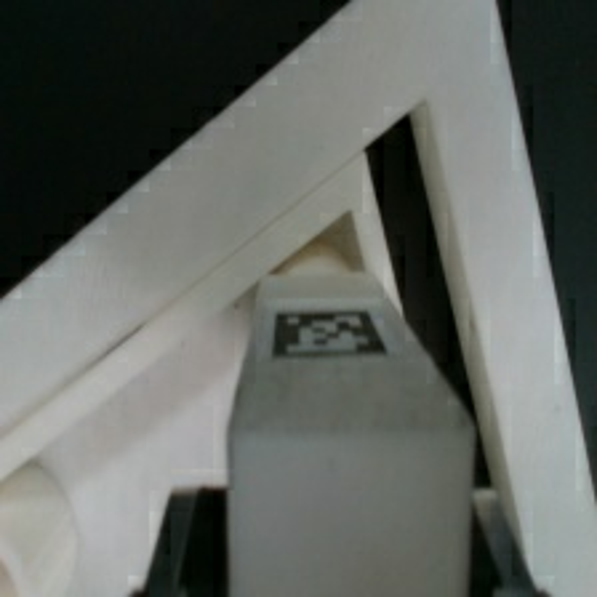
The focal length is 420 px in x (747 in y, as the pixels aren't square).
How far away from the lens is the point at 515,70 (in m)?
0.129

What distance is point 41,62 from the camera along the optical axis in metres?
0.138

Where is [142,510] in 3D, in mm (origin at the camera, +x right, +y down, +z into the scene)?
(-57, 44, 151)

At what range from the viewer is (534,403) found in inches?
4.52

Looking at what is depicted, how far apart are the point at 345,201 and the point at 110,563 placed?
11.5cm

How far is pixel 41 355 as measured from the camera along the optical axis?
12.0 centimetres

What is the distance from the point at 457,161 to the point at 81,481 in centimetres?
13.8

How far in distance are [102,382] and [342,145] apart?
7.7cm

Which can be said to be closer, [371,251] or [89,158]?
[371,251]

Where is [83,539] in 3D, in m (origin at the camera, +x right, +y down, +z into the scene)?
(-0.079, 0.050, 0.153)

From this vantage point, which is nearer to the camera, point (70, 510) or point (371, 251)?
point (371, 251)

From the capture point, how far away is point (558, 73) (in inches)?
5.07

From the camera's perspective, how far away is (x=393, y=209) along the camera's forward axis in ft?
0.440

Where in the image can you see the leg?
(339, 427)

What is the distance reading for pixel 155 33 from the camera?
0.135 m

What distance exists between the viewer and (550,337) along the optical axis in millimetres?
112

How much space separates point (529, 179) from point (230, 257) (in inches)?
3.05
